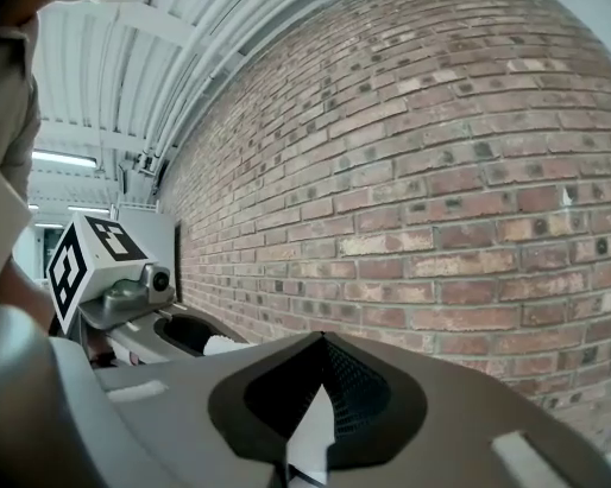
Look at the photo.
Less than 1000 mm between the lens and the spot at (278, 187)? Yes
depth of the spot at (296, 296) ~573 mm
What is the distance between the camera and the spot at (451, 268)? ~302 mm
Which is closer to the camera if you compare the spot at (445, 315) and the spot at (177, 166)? The spot at (445, 315)
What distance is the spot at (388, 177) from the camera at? ~396 mm
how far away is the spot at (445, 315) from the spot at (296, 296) ~425 mm
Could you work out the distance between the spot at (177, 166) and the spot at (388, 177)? ~2557 mm
